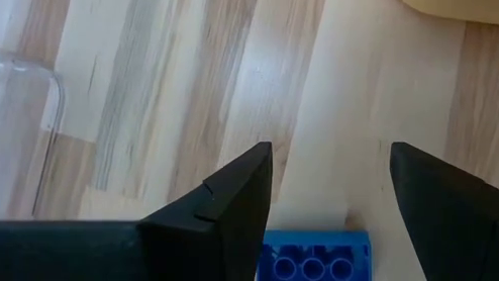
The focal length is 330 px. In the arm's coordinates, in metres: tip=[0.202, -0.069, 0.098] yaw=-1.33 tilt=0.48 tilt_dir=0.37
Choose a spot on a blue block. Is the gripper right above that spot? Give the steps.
Blue block: pixel (313, 256)
Going straight down, the gripper lands at: (326, 152)
Gap right in the picture ≈ -0.007 m
Gap up in the picture ≈ -0.059 m
Picture right, in the arm's axes = (cos(yaw), sin(yaw)) = (cos(-1.33), sin(-1.33)) = (0.238, -0.971)
Picture up, in the arm's axes = (-sin(yaw), cos(yaw)) = (0.971, 0.238)
Move = gap right × picture right + gap up × picture up = -0.007 × (0.238, -0.971) + (-0.059) × (0.971, 0.238) = (-0.059, -0.007) m
New position = tip + move = (0.202, -0.069) + (-0.059, -0.007) = (0.143, -0.076) m
Length of the move = √((-0.059)² + (-0.007)²) = 0.059 m
Lined up (within 0.02 m)? 0.059 ≥ 0.02, so no
